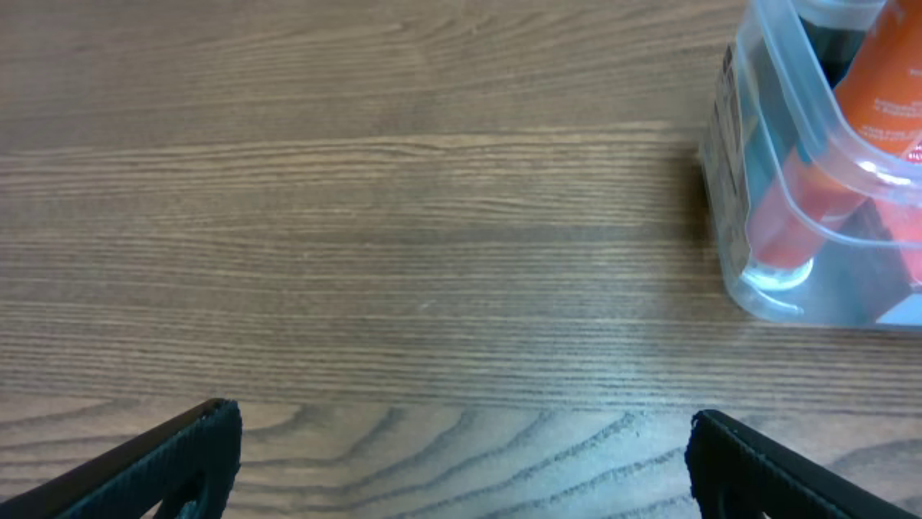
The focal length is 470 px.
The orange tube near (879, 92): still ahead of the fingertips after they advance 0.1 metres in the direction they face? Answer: No.
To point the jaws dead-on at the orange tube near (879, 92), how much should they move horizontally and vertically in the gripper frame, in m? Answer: That's 0.114 metres to the right and 0.058 metres up.
